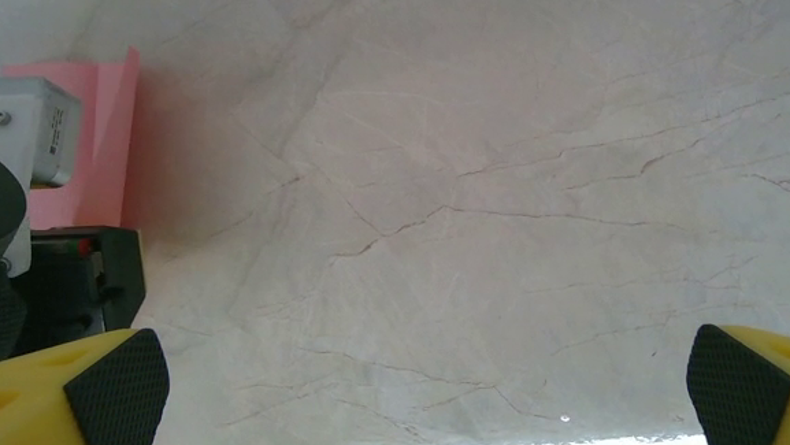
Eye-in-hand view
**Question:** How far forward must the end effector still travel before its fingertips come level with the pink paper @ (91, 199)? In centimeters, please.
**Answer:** 18.4 centimeters.

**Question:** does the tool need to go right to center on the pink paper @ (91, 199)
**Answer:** No.

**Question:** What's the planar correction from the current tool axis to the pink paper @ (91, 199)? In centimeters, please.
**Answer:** Left: 18.3 centimeters, down: 8.1 centimeters.

